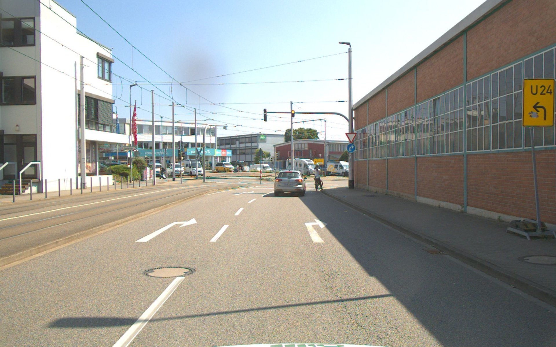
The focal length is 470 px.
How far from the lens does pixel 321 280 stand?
6.62 m

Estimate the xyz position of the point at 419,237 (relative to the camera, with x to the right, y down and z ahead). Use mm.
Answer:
(3119, 1464, 10679)

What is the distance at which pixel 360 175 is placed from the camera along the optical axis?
32216 mm

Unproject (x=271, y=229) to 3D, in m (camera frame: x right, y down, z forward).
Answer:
(-0.29, 1.46, 12.18)

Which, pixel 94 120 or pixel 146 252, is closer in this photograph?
pixel 146 252

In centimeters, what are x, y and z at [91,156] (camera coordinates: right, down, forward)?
(-1560, -110, 3812)

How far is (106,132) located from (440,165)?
29.7m

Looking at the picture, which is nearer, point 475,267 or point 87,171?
point 475,267

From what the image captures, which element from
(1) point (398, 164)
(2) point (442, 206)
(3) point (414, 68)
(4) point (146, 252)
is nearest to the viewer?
(4) point (146, 252)

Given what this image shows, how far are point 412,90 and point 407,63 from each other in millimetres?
1146

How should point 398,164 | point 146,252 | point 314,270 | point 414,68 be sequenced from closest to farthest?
point 314,270 < point 146,252 < point 414,68 < point 398,164

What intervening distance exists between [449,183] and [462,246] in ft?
23.5

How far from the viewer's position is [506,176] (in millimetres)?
11734

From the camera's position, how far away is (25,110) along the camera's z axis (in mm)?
28958

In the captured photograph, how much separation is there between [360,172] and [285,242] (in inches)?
909

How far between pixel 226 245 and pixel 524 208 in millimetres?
6969

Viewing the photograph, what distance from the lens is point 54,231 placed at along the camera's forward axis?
35.2 feet

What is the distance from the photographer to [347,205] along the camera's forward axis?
65.7ft

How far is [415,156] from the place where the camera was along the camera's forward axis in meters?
19.2

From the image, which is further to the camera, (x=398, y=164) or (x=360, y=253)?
(x=398, y=164)

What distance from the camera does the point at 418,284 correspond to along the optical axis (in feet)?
20.8

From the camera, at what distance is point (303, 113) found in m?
42.9

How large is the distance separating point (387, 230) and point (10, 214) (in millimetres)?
12117
